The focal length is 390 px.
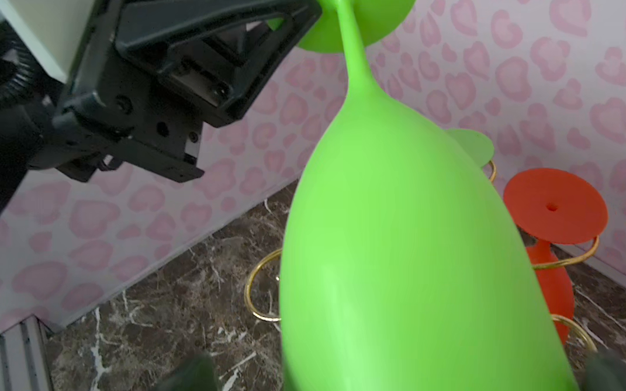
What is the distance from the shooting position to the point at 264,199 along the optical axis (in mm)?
884

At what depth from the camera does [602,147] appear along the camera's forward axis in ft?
1.66

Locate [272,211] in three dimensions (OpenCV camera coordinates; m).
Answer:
(-0.074, 0.028, 0.851)

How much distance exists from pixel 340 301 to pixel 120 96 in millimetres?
133

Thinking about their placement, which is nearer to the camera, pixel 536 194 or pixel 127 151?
pixel 127 151

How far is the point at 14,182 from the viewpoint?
0.857 ft

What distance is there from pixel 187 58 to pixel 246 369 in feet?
1.75

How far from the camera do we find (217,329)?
693 mm

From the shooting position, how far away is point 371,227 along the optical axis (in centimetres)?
9.4

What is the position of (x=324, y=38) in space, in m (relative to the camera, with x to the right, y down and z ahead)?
(0.006, -0.073, 0.191)

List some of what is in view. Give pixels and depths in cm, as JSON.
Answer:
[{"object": "bowl", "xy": [415, 283], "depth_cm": 8.6}]

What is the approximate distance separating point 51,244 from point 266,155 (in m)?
0.39

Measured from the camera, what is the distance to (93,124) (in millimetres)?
179

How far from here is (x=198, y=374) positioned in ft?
0.32

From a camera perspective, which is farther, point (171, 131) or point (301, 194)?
point (171, 131)

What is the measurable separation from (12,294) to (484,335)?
871 mm

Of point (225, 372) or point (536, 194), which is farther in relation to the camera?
point (225, 372)

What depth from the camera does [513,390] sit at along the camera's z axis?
0.253 ft
